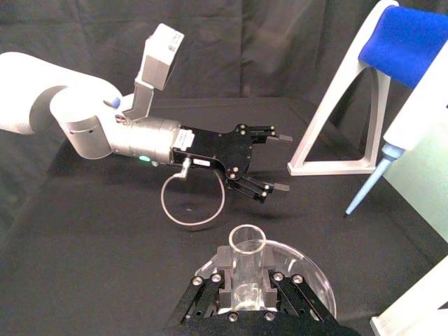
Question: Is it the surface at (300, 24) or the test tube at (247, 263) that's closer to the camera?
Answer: test tube at (247, 263)

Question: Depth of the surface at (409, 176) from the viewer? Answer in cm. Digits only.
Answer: 79.2

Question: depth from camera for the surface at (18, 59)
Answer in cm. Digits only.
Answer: 35.1

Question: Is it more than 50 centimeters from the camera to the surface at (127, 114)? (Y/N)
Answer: N.

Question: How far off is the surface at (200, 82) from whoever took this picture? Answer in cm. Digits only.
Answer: 73.5

